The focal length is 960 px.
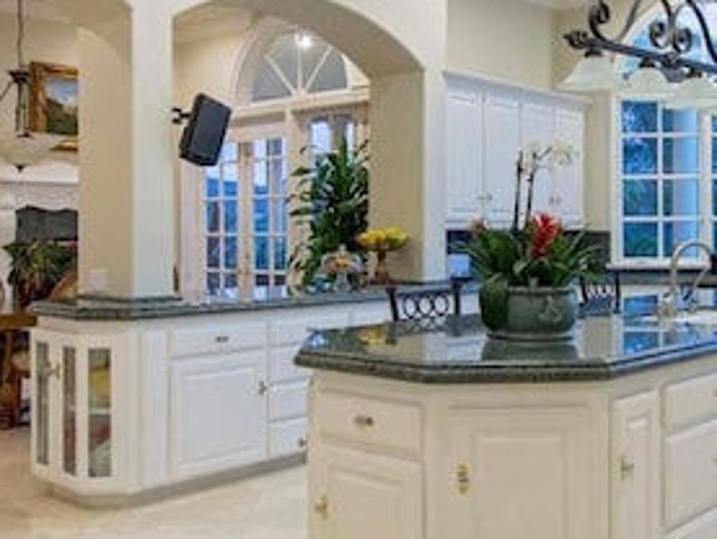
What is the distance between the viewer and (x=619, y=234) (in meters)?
7.48

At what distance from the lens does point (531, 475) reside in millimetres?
2562

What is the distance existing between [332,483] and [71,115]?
600cm

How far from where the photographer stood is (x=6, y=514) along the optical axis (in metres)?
4.42

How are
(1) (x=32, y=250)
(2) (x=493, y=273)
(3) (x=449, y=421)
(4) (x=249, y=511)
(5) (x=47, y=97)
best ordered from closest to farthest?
(3) (x=449, y=421), (2) (x=493, y=273), (4) (x=249, y=511), (1) (x=32, y=250), (5) (x=47, y=97)

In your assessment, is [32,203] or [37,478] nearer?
[37,478]

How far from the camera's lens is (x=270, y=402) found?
4.92m

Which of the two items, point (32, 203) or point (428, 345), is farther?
point (32, 203)

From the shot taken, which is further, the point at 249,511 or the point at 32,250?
the point at 32,250

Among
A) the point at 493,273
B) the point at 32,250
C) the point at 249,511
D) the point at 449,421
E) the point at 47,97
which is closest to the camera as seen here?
the point at 449,421

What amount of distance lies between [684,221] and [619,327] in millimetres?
4424

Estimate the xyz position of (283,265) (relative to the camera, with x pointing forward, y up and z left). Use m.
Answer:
(7.67, 0.04, 0.58)

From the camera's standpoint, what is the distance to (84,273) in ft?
15.6

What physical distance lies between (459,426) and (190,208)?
20.8 feet

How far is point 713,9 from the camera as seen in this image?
7.33 metres

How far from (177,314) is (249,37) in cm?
418

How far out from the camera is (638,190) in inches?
296

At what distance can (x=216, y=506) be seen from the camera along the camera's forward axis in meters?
4.46

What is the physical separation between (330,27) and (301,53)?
7.06 feet

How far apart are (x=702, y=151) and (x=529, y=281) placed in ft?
16.1

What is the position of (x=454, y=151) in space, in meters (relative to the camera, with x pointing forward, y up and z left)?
(6.28, 0.78, -0.64)

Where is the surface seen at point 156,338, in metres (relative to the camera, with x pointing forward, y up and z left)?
(4.44, -0.30, 0.89)

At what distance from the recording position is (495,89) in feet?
21.7
